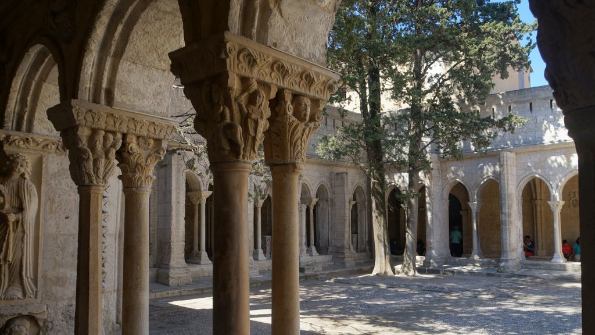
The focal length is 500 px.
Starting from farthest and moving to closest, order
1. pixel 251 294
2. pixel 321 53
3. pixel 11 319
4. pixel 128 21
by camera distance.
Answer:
pixel 251 294 → pixel 11 319 → pixel 128 21 → pixel 321 53

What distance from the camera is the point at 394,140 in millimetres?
13352

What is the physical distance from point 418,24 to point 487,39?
1772 millimetres

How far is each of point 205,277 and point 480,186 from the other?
30.6 feet

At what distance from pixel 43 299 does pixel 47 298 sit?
0.17 feet

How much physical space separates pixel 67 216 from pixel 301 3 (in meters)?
4.36

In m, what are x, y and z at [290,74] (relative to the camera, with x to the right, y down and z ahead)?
(-0.05, -0.59, 3.14)

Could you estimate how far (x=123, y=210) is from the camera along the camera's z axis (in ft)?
23.7

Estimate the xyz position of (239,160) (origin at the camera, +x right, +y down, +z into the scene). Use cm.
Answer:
(-34, -4, 295)

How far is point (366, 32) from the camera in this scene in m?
12.2

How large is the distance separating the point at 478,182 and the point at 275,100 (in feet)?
47.8

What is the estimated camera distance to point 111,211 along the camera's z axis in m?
6.53

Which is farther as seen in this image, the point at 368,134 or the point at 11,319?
the point at 368,134

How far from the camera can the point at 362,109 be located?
14.5 metres

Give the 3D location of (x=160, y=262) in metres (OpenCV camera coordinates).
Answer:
(-3.61, 2.48, 13.02)

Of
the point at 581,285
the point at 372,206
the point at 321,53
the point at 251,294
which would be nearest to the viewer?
the point at 581,285

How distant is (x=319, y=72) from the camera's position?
10.9 feet

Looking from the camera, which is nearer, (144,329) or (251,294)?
(144,329)

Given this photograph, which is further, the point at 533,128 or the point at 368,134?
the point at 533,128

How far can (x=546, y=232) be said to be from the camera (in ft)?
61.7

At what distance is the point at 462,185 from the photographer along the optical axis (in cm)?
2088

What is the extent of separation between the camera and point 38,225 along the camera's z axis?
581cm

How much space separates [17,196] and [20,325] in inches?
56.2
